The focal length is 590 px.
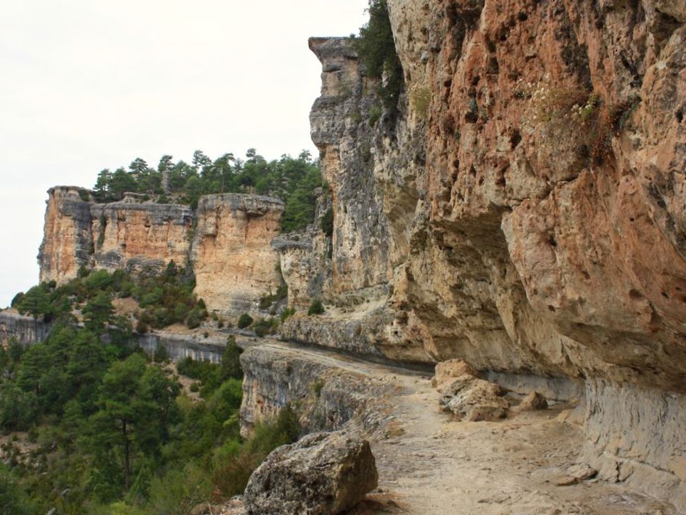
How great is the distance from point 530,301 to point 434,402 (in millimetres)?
6467

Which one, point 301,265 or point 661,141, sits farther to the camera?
point 301,265

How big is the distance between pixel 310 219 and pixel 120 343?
1808 cm

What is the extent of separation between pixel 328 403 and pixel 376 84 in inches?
537

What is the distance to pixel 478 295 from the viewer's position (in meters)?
11.1

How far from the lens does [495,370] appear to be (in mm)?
13157

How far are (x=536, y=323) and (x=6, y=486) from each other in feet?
75.5

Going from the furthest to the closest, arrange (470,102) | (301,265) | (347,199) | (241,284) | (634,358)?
(241,284) → (301,265) → (347,199) → (470,102) → (634,358)

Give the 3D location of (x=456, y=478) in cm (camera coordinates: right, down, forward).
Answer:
(145, 281, 755)

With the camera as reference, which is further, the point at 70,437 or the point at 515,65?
the point at 70,437

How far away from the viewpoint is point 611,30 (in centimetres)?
451

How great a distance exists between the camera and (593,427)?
295 inches

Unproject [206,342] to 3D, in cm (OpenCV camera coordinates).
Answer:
(-978, 608, 4178)

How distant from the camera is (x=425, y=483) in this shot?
24.4ft

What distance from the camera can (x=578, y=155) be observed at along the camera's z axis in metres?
5.42

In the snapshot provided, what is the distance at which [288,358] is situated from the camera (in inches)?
982

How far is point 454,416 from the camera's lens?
11.0m

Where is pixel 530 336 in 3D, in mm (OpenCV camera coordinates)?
(3049, 1279, 9682)

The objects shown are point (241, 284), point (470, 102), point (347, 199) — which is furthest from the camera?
point (241, 284)

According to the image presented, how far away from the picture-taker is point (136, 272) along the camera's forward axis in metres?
55.1

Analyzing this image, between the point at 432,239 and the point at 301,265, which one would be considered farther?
the point at 301,265

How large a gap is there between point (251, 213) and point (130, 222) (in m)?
14.0

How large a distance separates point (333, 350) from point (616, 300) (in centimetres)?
2129
